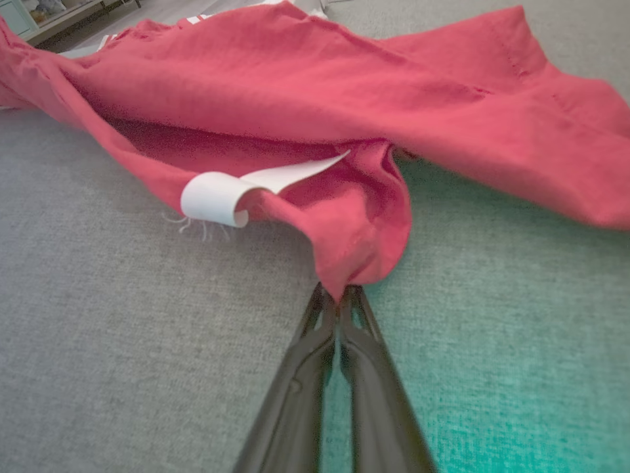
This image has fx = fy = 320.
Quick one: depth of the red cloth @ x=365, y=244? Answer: around 9.7 centimetres
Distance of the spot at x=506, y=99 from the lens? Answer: around 12.2 centimetres
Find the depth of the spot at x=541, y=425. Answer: around 7.2 centimetres
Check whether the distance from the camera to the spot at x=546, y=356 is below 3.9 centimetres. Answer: no
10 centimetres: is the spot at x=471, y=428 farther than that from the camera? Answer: no
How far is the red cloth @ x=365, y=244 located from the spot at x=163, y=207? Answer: around 9.4 centimetres
